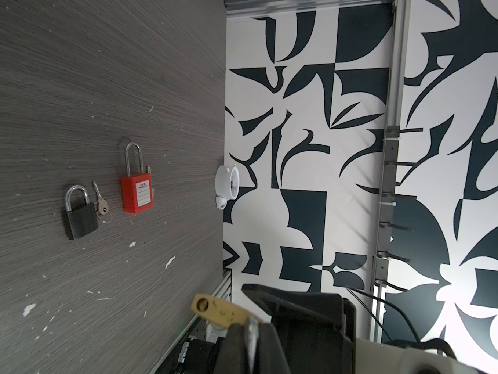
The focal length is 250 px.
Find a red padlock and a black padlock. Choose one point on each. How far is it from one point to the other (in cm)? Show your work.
Red padlock: pixel (138, 194), depth ≈ 32.9 cm
Black padlock: pixel (82, 218), depth ≈ 25.9 cm
Difference across the image ≈ 3.7 cm
Depth difference = 32.9 - 25.9 = 7.0 cm
Straight-line distance = sqrt(difference across the image^2 + depth difference^2) = sqrt(3.7^2 + 7.0^2) = 7.9 cm
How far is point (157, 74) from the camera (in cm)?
38.7
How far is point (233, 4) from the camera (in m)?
0.685
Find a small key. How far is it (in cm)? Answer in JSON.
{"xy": [104, 205], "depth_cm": 29.9}
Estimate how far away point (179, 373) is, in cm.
47.6
